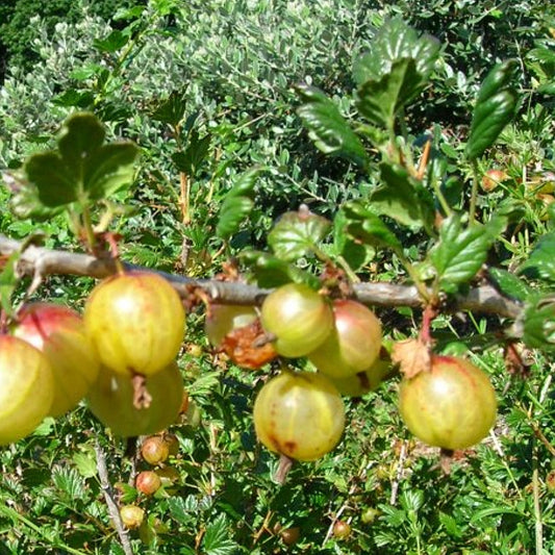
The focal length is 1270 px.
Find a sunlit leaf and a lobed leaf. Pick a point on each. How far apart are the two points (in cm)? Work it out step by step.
Sunlit leaf: at (329, 126), depth ≈ 29.5 cm
Lobed leaf: at (76, 168), depth ≈ 25.0 cm
Offset in the image plane ≈ 5.4 cm
Depth offset = 29.5 - 25.0 = 4.5 cm
Straight-line distance = sqrt(offset in the image plane^2 + depth offset^2) = sqrt(5.4^2 + 4.5^2) = 7.0 cm
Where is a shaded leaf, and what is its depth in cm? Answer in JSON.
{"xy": [394, 71], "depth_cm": 28.5}
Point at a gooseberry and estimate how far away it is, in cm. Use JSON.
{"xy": [60, 350], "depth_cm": 25.0}
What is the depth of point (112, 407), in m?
0.262
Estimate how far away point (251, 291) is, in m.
0.272
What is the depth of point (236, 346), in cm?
26.7
